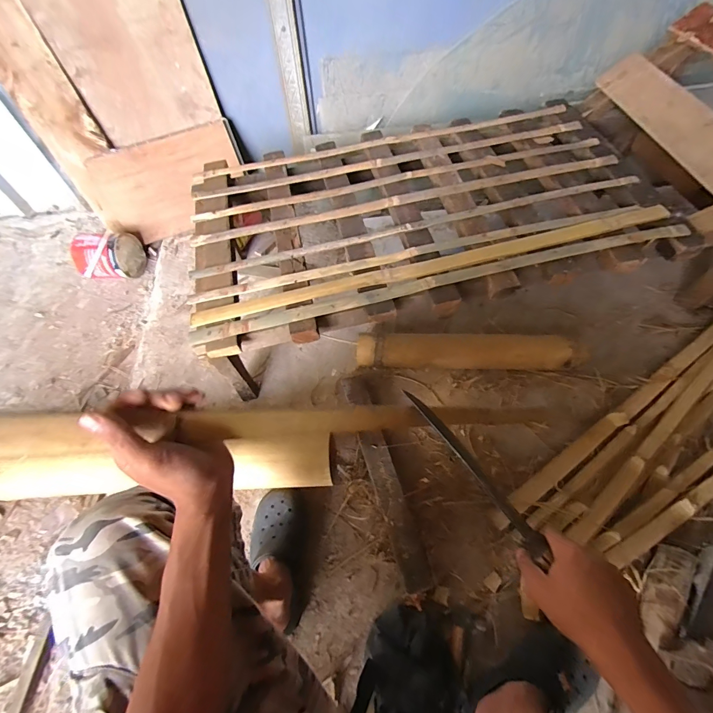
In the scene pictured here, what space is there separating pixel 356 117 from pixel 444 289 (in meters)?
0.882

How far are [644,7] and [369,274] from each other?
48.04 inches

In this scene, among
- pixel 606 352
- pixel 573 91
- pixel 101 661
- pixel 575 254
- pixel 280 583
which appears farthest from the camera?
pixel 573 91

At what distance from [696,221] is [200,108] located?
142.0 centimetres

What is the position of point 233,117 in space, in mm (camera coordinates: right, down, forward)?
(-431, -838, 1233)

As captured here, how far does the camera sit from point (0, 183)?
147.1cm

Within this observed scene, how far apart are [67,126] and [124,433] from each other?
1.361 metres

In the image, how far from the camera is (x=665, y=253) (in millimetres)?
767

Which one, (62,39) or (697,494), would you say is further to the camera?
(62,39)

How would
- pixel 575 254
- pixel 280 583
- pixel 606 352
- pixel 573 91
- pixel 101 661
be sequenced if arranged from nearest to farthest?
pixel 101 661, pixel 280 583, pixel 575 254, pixel 606 352, pixel 573 91

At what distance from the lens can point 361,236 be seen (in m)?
0.823

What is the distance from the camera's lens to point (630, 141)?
3.623ft

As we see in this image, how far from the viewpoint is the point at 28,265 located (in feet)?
4.577

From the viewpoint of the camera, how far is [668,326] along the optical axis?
1017mm

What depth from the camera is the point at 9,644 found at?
75.0 centimetres

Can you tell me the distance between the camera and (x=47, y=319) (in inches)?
46.11

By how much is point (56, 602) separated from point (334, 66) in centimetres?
143.0

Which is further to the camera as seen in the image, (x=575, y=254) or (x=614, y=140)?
(x=614, y=140)

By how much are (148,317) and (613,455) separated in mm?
1382

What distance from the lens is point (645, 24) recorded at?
3.516 feet

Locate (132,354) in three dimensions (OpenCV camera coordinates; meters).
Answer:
(-0.714, -0.008, 1.122)

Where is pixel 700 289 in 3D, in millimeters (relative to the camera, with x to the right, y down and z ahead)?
(970, -188, 995)

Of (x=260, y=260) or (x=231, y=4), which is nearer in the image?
(x=260, y=260)
